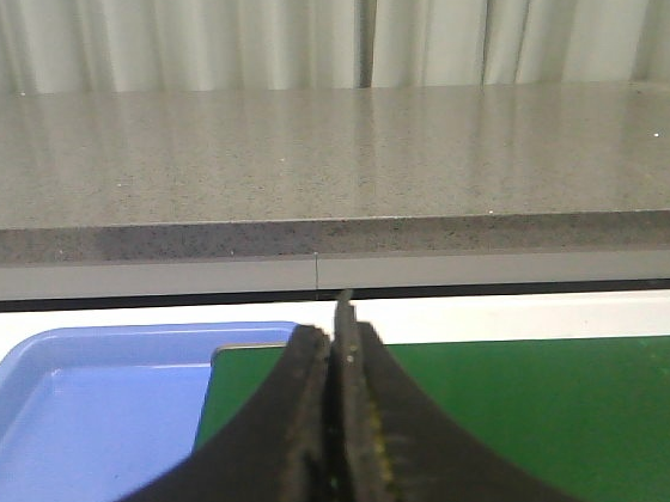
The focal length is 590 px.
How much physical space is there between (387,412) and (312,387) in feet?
0.049

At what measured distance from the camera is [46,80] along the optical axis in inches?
42.94

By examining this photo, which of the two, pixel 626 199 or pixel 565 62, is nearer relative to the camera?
pixel 626 199

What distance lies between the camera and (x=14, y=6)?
40.47 inches

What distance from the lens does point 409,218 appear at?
1.941 feet

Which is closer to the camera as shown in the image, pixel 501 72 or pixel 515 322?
pixel 515 322

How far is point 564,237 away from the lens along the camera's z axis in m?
0.605

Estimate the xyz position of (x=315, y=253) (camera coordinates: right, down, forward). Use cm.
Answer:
(-2.0, 0.3, 60.5)

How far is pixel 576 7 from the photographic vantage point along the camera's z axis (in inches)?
44.90

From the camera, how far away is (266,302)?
2.069 ft

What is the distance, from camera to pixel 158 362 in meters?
0.527

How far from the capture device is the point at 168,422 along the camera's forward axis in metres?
0.465

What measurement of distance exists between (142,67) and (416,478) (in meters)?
1.174

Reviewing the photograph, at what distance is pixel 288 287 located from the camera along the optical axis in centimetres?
62.6

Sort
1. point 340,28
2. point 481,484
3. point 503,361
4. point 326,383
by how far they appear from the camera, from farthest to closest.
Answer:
point 340,28
point 503,361
point 326,383
point 481,484

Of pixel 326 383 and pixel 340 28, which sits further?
pixel 340 28

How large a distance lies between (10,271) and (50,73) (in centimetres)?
63.6

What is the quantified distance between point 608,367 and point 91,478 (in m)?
0.368

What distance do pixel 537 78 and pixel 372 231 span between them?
2.567 ft

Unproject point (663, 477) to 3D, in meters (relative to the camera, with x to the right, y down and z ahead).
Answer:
(0.181, 0.125, 0.332)

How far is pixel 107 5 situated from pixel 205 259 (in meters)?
0.692

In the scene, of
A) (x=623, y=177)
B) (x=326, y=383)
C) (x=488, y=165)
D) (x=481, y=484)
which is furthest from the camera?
(x=488, y=165)

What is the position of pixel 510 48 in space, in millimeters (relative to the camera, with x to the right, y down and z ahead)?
(349, -404, 1161)
